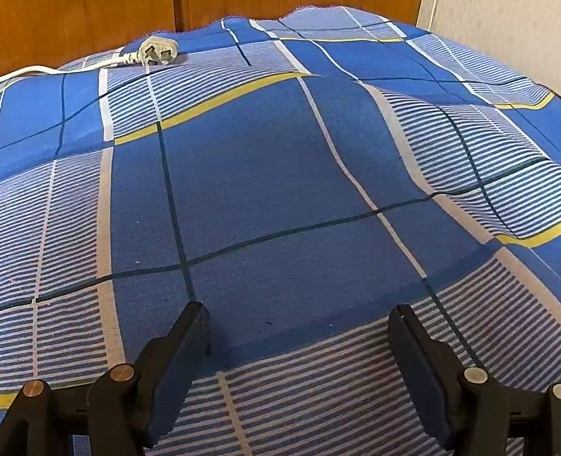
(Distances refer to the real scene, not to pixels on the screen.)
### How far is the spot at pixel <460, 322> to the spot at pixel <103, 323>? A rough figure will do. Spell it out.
six inches

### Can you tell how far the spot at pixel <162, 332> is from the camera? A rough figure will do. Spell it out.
five inches

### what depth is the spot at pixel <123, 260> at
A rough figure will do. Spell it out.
five inches

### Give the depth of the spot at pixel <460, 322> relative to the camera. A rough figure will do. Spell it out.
five inches

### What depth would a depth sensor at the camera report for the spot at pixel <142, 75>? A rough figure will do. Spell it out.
eight inches

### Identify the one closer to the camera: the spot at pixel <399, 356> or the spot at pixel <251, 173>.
the spot at pixel <399, 356>

